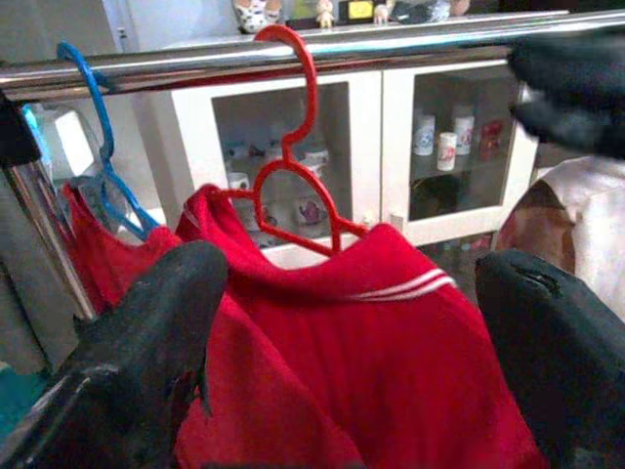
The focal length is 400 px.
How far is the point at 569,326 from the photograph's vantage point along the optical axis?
0.067m

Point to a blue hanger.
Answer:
(106, 133)

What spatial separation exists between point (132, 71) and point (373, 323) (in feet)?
0.593

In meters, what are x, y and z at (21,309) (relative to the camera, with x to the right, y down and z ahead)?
(-0.687, 0.176, 0.917)

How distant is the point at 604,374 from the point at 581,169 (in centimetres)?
37.5

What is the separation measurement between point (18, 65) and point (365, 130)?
589mm

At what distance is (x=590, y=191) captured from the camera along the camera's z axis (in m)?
0.359

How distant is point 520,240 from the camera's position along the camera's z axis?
1.295 ft

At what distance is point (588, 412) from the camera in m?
0.063

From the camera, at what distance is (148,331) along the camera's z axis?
0.063 metres

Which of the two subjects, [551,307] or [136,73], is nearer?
[551,307]

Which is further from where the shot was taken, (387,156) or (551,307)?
(387,156)

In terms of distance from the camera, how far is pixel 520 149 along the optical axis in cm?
84.2

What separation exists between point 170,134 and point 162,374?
0.625 metres

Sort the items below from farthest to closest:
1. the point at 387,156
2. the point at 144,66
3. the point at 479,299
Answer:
the point at 387,156, the point at 144,66, the point at 479,299

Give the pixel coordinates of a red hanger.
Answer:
(292, 176)

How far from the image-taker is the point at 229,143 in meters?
0.695

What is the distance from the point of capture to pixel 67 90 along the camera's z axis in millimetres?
188

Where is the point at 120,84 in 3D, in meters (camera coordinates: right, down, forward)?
(-0.096, -0.072, 0.192)
